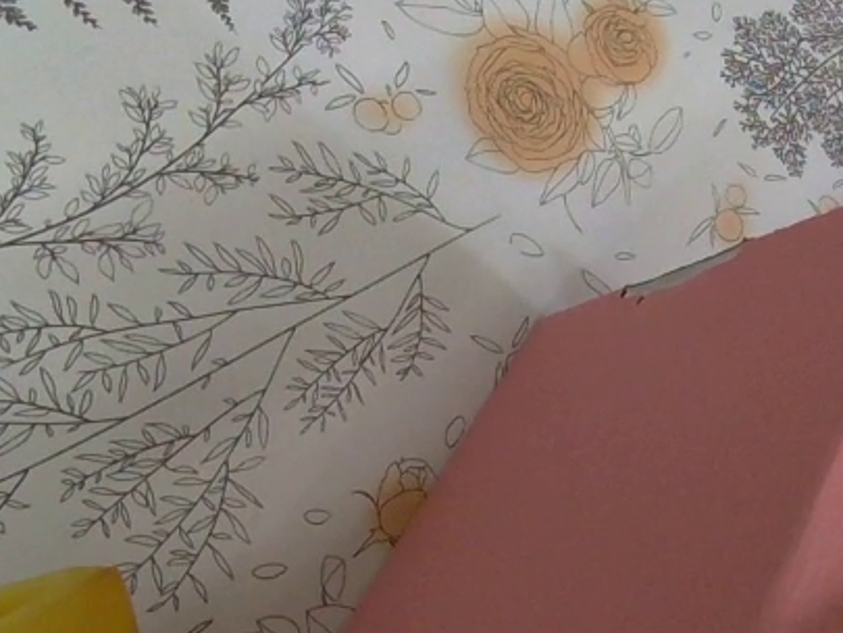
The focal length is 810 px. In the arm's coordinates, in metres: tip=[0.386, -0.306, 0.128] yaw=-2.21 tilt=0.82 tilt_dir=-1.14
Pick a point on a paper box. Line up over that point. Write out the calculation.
Paper box: pixel (667, 579)
Going straight down, the gripper lands at: (320, 552)
Error right in the picture ~ 0.017 m
Error up in the picture ~ 0.001 m
Picture right, in the arm's axes = (cos(yaw), sin(yaw)) = (cos(-2.21), sin(-2.21)) = (-0.597, -0.803)
Picture up, in the arm's axes = (-sin(yaw), cos(yaw)) = (0.803, -0.597)
Move = error right * picture right + error up * picture up = 0.017 * (-0.597, -0.803) + 0.001 * (0.803, -0.597) = (-0.009, -0.014) m
Target = tip + move = (0.386, -0.306) + (-0.009, -0.014) = (0.377, -0.320) m
Length of the move = sqrt((-0.009)**2 + (-0.014)**2) = 0.017 m
Lined up already (within 0.02 m)? 0.017 < 0.02, so yes
